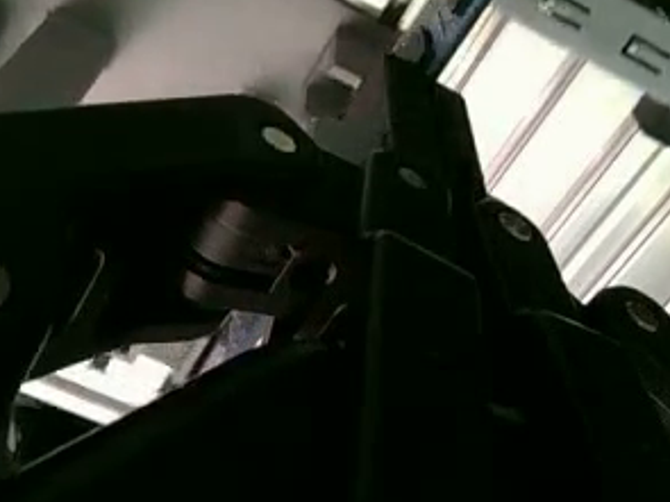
Distance from camera: which is greater, the point at (319, 257) or the point at (7, 471)?
the point at (319, 257)
what depth is the point at (296, 300) at
Roughly is fine.
12 centimetres
Compared with the point at (287, 353), is the point at (509, 176) farther from the camera? Reply YES or NO.
YES
How far does the point at (169, 328) lie from the point of view of this shot? Roughly is fine.
11 centimetres
